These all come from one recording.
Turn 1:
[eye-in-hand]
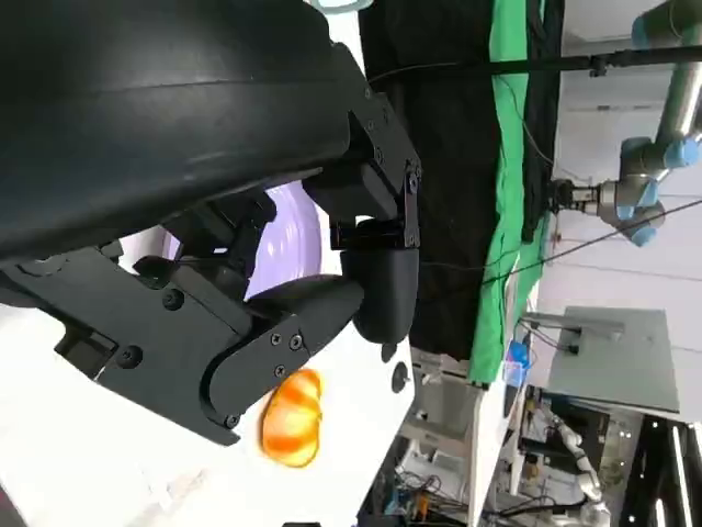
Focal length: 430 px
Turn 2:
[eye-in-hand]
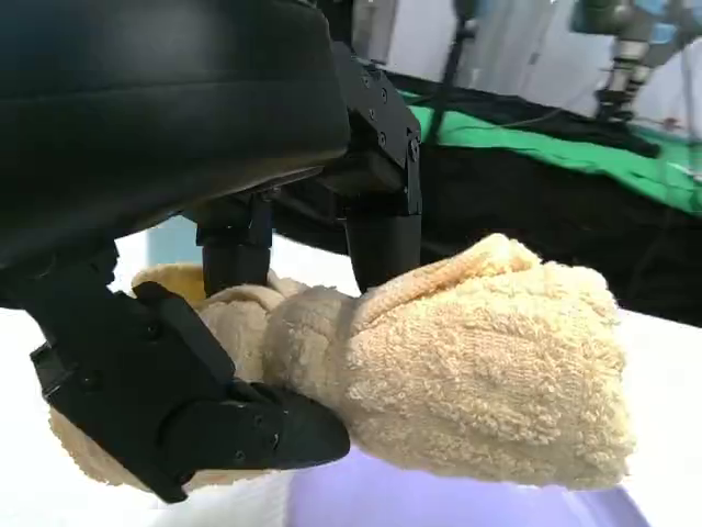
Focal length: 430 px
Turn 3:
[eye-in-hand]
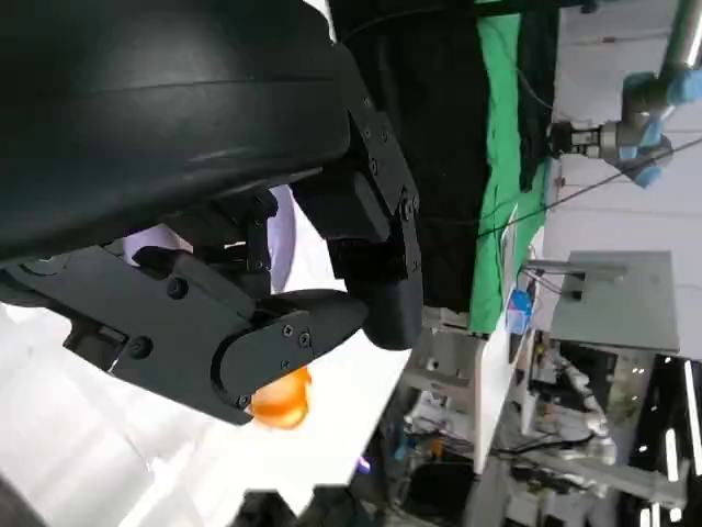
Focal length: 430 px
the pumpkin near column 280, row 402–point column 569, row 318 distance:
1.18m.
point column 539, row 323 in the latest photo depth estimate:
2.26m.
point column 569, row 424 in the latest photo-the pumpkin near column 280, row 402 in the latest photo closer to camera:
The pumpkin near column 280, row 402 in the latest photo.
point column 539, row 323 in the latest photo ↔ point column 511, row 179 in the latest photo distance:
1.43m.
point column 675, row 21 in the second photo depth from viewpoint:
1.00m.
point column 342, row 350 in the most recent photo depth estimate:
0.62m.
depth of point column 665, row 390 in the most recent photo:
4.74m.
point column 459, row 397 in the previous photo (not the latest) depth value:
0.11m.
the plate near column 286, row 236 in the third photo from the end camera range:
0.44m.
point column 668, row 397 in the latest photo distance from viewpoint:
4.70m.
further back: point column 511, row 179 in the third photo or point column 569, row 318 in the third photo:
Point column 569, row 318 in the third photo.
